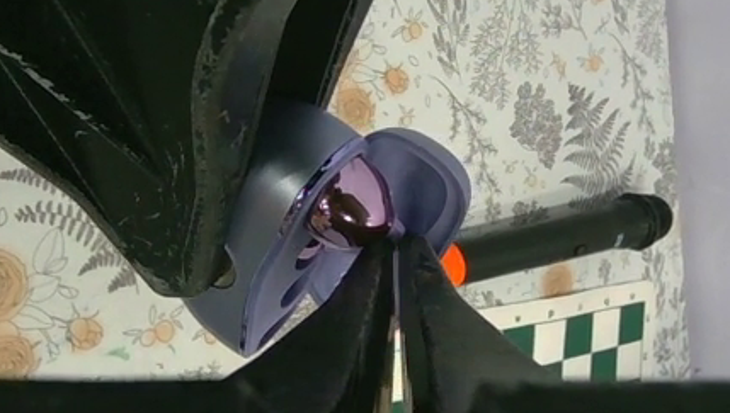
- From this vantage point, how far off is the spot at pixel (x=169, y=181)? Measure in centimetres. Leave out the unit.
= 12.5
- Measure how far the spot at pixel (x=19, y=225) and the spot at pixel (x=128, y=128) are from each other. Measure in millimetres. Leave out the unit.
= 303
